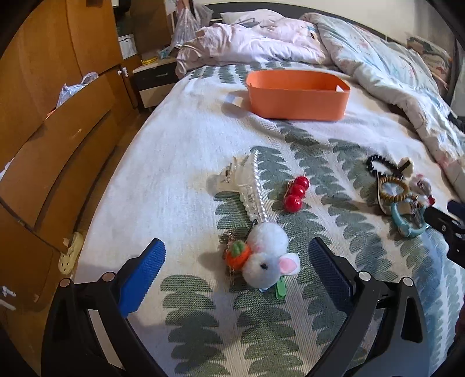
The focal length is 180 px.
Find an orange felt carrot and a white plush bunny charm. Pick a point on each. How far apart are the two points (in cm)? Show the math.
Orange felt carrot: at (238, 253), depth ≈ 12.9 cm
White plush bunny charm: at (262, 258), depth ≈ 12.5 cm
Gap in the image plane ≈ 1.8 cm
Depth gap = 12.9 - 12.5 = 0.4 cm
Distance = sqrt(gap in the image plane^2 + depth gap^2) = sqrt(1.8^2 + 0.4^2) = 1.8 cm
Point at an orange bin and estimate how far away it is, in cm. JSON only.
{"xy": [283, 93], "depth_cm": 25.8}
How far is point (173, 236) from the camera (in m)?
0.171
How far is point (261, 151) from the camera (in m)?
0.252
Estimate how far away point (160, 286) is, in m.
0.136
